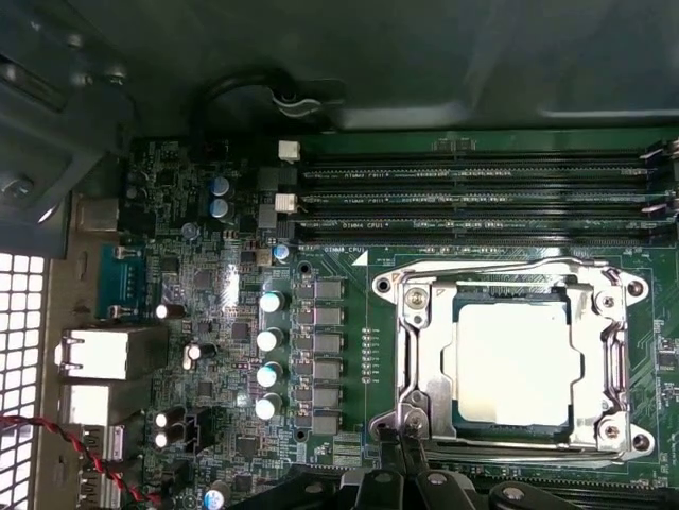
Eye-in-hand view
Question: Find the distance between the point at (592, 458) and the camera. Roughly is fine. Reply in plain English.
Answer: The point at (592, 458) is at a depth of 151 mm.

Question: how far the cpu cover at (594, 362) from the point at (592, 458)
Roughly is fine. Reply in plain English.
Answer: distance from the cpu cover at (594, 362) to the point at (592, 458) is roughly 34 mm

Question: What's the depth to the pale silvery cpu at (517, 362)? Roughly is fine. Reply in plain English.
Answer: The pale silvery cpu at (517, 362) sits 152 mm from the camera.

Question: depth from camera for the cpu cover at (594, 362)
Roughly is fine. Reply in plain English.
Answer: The range from the camera to the cpu cover at (594, 362) is 151 mm.

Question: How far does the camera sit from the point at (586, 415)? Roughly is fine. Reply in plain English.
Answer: The camera sees the point at (586, 415) at a depth of 149 mm.

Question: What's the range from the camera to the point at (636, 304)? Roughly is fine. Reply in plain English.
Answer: Relative to the camera, the point at (636, 304) sits at a depth of 156 mm.

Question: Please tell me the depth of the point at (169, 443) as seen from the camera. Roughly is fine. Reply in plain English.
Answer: Relative to the camera, the point at (169, 443) sits at a depth of 162 mm.

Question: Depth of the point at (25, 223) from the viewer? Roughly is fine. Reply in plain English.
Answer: The picture puts the point at (25, 223) at a depth of 135 mm.

